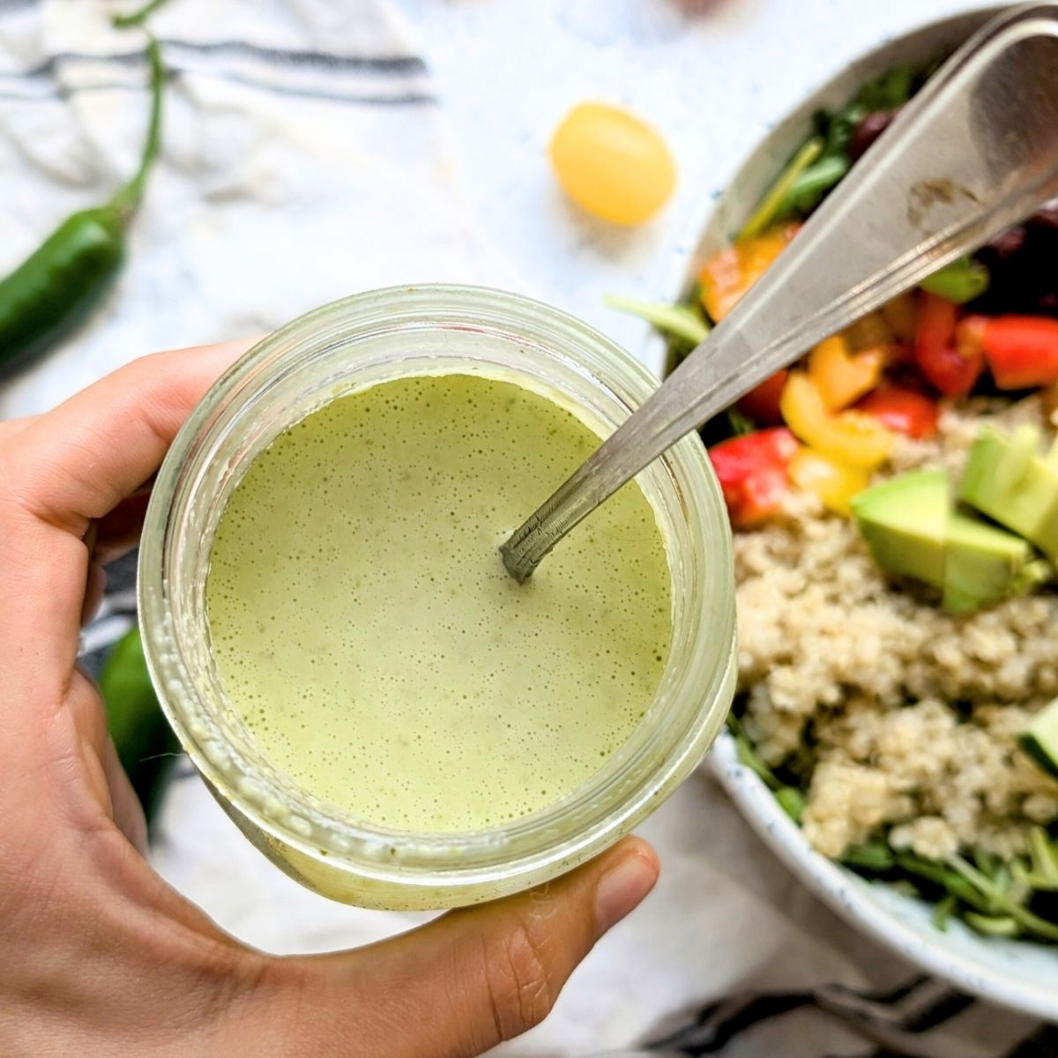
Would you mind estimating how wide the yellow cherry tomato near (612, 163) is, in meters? 0.021
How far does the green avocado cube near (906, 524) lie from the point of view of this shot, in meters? 0.324
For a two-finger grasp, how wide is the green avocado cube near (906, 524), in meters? 0.018
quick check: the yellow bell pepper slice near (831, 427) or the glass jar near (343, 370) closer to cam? glass jar
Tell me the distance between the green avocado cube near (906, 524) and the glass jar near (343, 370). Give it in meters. 0.102
